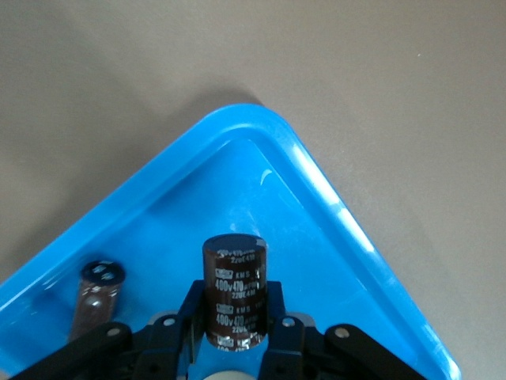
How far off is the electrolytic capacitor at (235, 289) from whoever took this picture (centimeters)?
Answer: About 13 cm.
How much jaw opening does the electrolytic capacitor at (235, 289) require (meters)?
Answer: About 0.03 m.
